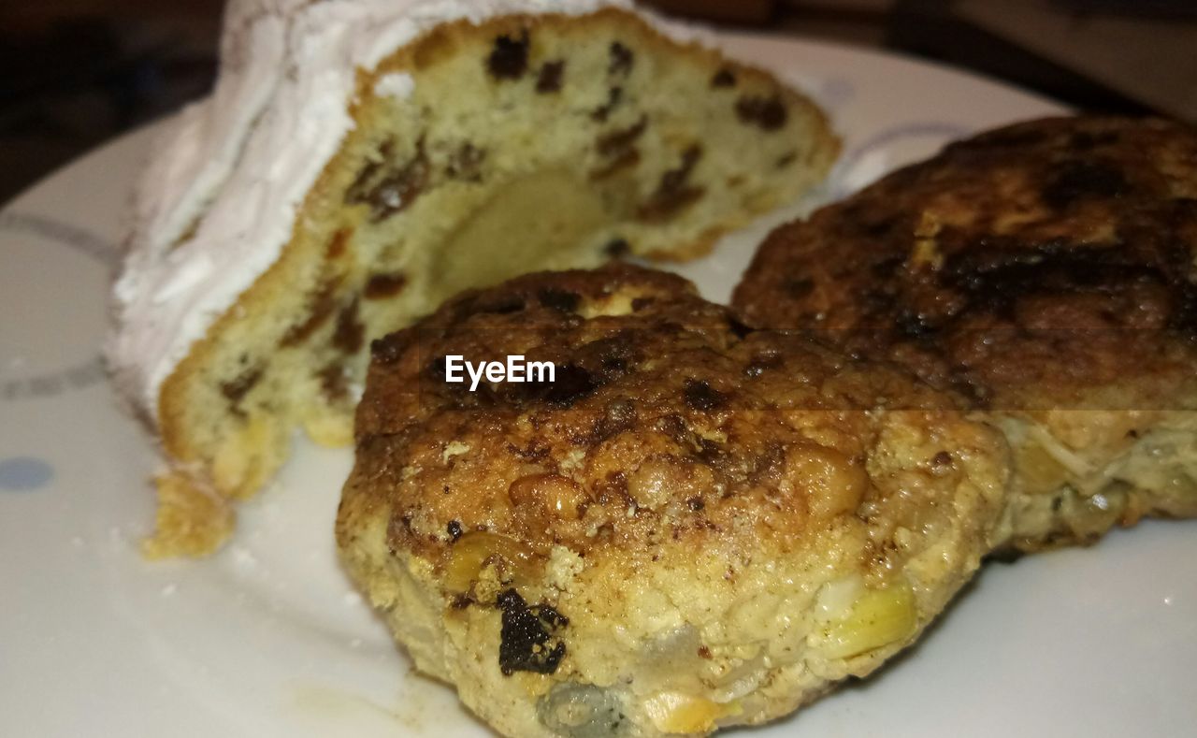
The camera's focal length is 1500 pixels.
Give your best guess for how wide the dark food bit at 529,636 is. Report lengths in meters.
0.008 meters
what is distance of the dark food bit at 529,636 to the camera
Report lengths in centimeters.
16.8 centimeters
